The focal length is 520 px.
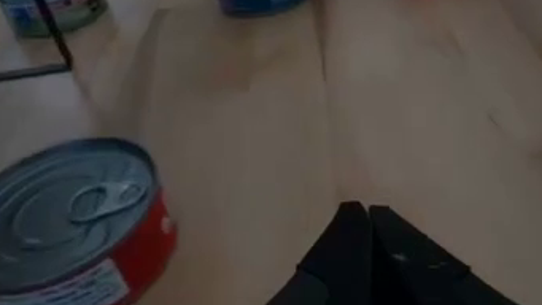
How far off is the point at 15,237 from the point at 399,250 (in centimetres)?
18.3

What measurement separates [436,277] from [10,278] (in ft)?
0.58

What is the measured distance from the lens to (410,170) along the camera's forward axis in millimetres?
245

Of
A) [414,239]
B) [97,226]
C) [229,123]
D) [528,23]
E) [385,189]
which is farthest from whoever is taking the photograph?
[528,23]

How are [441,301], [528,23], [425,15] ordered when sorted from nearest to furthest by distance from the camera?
[441,301], [528,23], [425,15]

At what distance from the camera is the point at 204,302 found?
20.9cm

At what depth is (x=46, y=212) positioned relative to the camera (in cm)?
22.5

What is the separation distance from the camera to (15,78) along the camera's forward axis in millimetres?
398

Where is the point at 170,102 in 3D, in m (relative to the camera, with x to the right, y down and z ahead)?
(-0.062, -0.032, 0.334)

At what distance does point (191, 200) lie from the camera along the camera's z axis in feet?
0.85

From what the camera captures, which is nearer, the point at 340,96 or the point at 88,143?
the point at 88,143

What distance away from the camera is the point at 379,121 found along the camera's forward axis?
280mm

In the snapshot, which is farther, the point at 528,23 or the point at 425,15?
the point at 425,15

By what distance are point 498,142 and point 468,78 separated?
62 millimetres

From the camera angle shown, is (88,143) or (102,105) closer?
(88,143)

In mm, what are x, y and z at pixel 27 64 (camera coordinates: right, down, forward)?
(-184, -68, 413)

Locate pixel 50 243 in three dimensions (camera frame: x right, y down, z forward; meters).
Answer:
(-0.085, 0.035, 0.210)

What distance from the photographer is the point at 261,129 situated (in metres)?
0.29

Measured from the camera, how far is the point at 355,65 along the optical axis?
0.33m

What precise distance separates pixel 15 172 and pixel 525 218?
0.23 meters

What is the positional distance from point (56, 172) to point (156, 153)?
61 mm

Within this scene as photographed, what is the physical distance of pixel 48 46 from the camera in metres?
0.43

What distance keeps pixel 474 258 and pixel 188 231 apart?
0.414 feet
